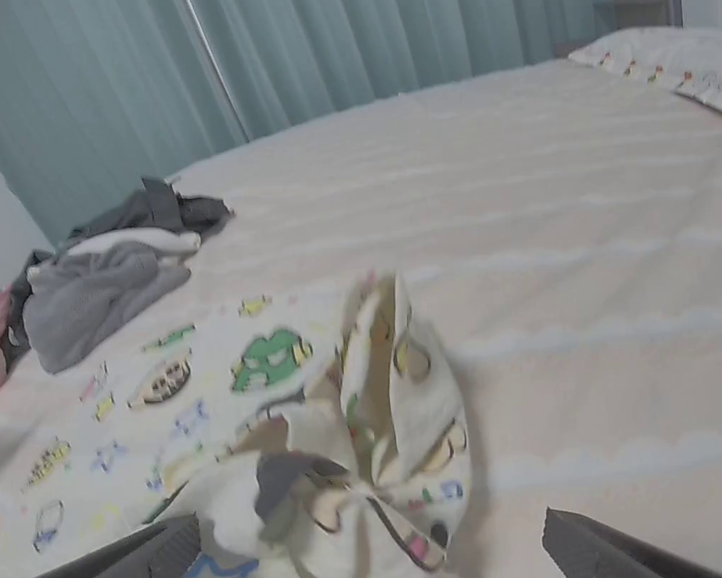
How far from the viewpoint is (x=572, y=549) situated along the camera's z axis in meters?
0.07

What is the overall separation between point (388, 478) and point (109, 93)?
2.03 meters

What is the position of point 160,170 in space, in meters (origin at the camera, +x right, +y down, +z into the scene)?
(-0.981, -0.600, 1.668)

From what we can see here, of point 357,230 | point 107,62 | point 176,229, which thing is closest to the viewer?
point 357,230

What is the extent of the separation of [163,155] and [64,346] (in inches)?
61.22

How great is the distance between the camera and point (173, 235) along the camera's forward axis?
47.3 centimetres

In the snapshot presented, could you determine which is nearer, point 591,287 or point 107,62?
point 591,287

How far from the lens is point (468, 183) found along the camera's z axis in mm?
389

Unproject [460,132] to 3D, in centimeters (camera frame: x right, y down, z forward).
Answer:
(15.6, -25.1, 56.3)

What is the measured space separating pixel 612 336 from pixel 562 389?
0.05 meters

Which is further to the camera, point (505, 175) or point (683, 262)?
point (505, 175)

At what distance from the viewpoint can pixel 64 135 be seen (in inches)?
61.40

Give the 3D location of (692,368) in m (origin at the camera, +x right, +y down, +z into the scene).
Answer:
(0.168, 0.035, 0.145)

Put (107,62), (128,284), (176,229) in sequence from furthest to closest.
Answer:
(107,62)
(176,229)
(128,284)

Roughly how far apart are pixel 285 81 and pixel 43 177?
1.55 meters

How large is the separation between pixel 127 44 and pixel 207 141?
0.58m

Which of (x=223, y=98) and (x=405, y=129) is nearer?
(x=405, y=129)

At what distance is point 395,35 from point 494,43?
14.73 inches

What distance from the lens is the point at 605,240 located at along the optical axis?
0.24 metres

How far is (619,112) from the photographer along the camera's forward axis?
46.0 cm

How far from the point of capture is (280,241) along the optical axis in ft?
1.36

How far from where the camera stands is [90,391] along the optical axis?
25.4 centimetres

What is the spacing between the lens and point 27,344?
48.9 centimetres
